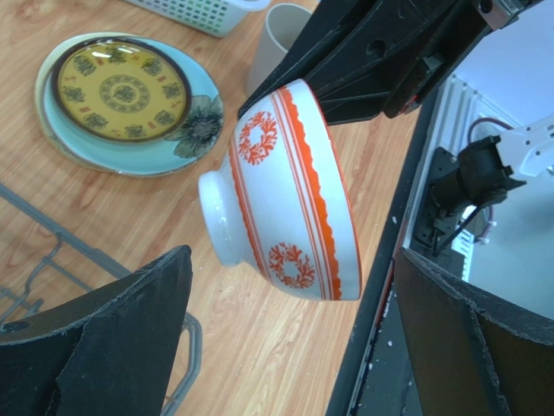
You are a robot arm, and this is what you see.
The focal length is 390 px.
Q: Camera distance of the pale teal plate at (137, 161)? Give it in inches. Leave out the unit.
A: 17.1
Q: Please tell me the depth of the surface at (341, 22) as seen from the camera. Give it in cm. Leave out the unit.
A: 17.8
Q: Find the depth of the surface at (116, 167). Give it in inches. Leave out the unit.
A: 16.5
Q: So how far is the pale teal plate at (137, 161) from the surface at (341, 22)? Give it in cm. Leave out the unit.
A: 31.8
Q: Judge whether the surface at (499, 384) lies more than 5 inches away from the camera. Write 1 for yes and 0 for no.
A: 0
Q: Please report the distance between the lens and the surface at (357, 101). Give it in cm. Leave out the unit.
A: 22.1
